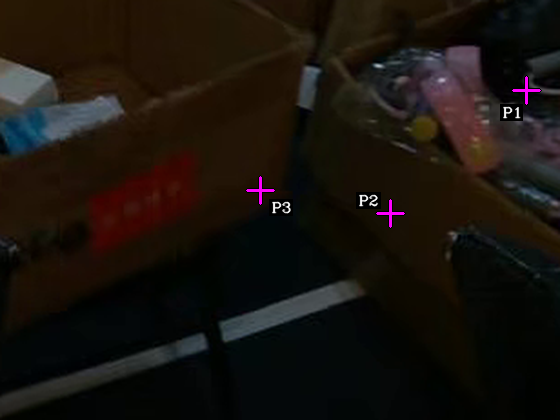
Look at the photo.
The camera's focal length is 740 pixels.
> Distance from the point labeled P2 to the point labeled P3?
About 13.4 inches
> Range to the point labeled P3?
About 23.9 inches
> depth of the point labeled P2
About 36.0 inches
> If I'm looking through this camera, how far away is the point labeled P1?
About 36.9 inches
